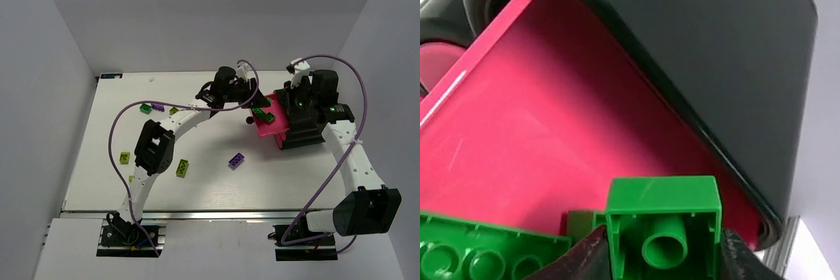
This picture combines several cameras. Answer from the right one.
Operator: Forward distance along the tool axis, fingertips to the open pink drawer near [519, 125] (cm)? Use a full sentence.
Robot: The fingertips would draw even with the open pink drawer near [519, 125] after a forward move of 5.2 cm.
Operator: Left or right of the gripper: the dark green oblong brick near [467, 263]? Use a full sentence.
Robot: Measured against the claw, the dark green oblong brick near [467, 263] lies left.
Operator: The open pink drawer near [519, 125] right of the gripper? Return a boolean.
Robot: false
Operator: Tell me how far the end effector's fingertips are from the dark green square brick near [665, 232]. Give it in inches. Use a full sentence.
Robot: The distance from the fingertips to the dark green square brick near [665, 232] is 0.8 in.
